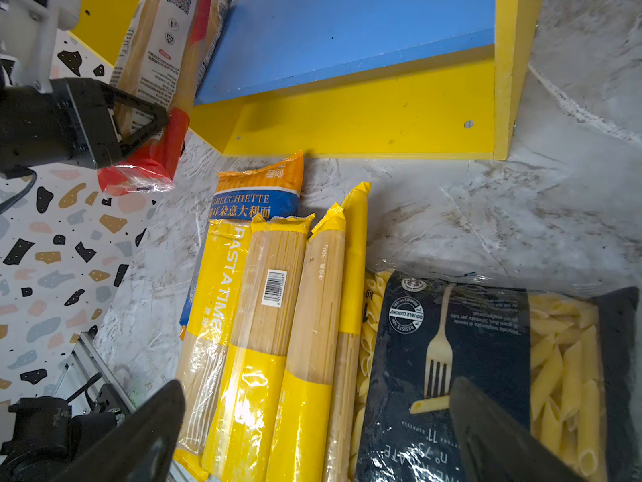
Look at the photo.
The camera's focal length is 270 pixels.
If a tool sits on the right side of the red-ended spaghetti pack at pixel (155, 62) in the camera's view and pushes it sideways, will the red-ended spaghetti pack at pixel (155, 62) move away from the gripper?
yes
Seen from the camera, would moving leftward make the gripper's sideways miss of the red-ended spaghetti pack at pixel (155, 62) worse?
no
